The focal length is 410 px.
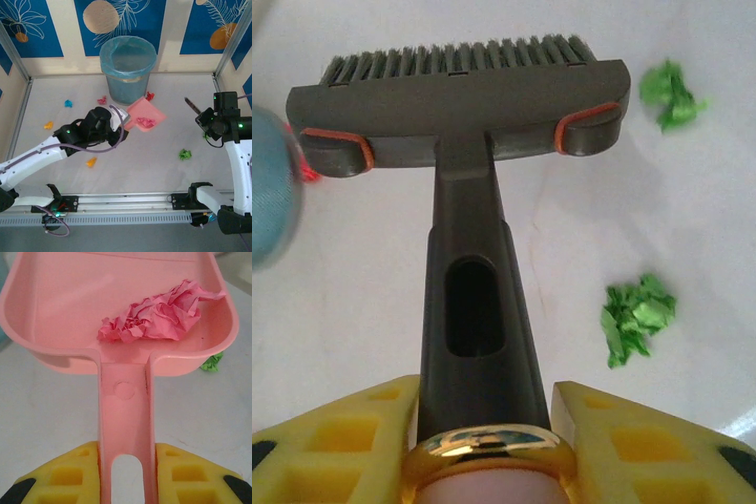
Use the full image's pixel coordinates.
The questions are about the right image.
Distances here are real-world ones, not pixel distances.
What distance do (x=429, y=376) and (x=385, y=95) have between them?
0.116 m

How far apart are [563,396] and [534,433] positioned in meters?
0.020

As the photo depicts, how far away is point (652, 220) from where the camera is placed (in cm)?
32.6

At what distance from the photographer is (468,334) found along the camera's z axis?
8.8cm

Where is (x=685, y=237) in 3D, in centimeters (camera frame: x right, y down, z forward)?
(13.8, -1.1, 31.8)

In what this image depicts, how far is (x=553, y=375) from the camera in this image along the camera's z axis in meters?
0.361

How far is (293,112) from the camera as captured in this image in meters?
0.154

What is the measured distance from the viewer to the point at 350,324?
0.449m

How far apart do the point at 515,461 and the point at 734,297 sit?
0.294 m

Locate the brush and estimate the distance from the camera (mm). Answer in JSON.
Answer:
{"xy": [472, 100], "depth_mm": 151}

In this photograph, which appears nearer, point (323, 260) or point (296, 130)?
point (296, 130)

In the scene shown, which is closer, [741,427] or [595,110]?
[595,110]

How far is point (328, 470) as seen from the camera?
0.197 feet

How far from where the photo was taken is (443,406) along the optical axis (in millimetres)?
75

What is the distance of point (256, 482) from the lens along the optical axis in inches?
2.27

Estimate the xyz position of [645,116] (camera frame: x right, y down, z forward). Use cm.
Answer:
(11.1, -10.7, 32.7)

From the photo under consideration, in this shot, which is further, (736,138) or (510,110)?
(736,138)

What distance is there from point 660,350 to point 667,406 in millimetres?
45
